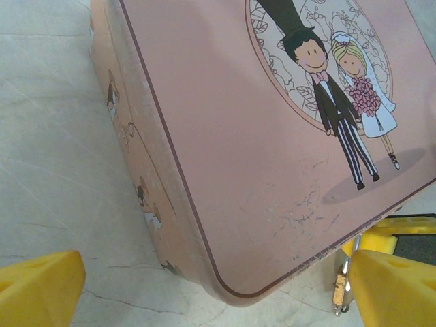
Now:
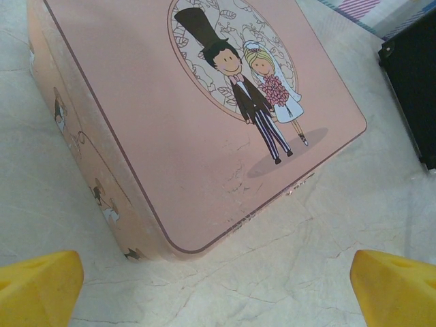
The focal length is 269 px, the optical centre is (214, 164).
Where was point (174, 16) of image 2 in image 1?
out of view
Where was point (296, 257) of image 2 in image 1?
hidden
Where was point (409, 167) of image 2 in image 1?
out of view
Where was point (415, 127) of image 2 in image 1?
out of view
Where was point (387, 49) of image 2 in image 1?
out of view
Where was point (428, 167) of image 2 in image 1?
out of view
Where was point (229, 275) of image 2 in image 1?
hidden
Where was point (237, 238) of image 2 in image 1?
hidden
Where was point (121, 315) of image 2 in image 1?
[166, 304]
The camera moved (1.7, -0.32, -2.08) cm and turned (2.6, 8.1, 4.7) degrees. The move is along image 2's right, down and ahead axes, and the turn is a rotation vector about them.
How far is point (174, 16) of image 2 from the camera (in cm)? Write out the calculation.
Same point in image 1: out of view, so can't triangulate
Depth by eye ~ 17.3 cm
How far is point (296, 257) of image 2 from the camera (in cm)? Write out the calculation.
Same point in image 1: hidden, so can't triangulate
Depth by eye ~ 27.3 cm
